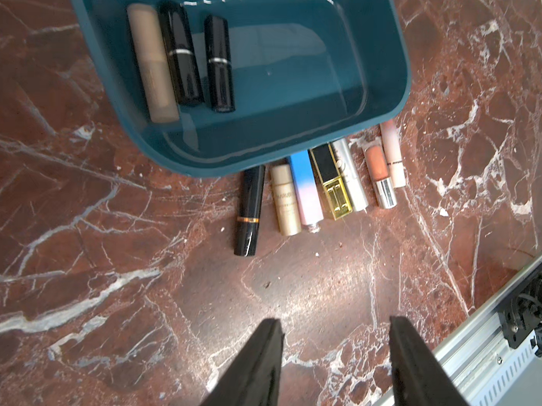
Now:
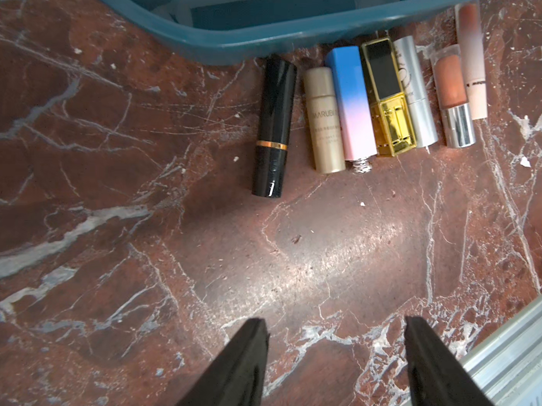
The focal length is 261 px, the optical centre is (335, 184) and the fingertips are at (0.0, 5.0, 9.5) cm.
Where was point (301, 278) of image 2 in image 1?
[271, 314]
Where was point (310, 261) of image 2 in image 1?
[278, 301]
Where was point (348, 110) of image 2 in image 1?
[302, 191]
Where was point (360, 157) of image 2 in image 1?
[311, 222]
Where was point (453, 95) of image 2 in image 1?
[379, 172]
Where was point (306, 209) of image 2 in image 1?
[274, 261]
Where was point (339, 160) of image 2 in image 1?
[297, 226]
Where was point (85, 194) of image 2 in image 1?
[116, 262]
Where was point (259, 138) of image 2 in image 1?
[239, 214]
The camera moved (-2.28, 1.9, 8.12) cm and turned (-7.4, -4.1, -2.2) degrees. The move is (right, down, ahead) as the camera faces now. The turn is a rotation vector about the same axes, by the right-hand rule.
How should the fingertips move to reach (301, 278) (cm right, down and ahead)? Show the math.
In image 1: (271, 314)
Lens distortion: small
Without the rotation = (271, 314) rotated by (7.4, 4.1, 2.2) degrees = (289, 271)
Parallax in x = 289 − 301 = -12 px
Pixels from centre = 289 − 335 = -46 px
Depth = (focal length × move right − pixels from centre × move ahead) ÷ parallax = (261 × (-2.28) − (-46) × 8.12) ÷ (-12) = (-595.08 − (-373.52)) ÷ (-12) = -221.56 ÷ (-12) = 18.5 cm
Right of the camera ≈ -2.4 cm
Down from the camera ≈ 6.3 cm
From the fingertips = (right, down, depth) − fingertips = (-2.4, 6.3, 18.5) − (0.0, 5.0, 9.5) = (-2.4, 1.3, 9.0) cm
Between the fingers? no
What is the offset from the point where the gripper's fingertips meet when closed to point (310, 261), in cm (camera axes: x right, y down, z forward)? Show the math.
In image 1: (278, 301)
Lens distortion: small
Without the rotation = (278, 301) rotated by (7.4, 4.1, 2.2) degrees = (296, 260)
Parallax in x = 296 − 310 = -14 px
Pixels from centre = 296 − 335 = -39 px
Depth = (focal length × move right − pixels from centre × move ahead) ÷ parallax = (261 × (-2.28) − (-39) × 8.12) ÷ (-14) = (-595.08 − (-316.68)) ÷ (-14) = -278.4 ÷ (-14) = 19.9 cm
Right of the camera ≈ -1.9 cm
Down from the camera ≈ 5.5 cm
From the fingertips = (right, down, depth) − fingertips = (-1.9, 5.5, 19.9) − (0.0, 5.0, 9.5) = (-1.9, 0.5, 10.4) cm
Between the fingers? no
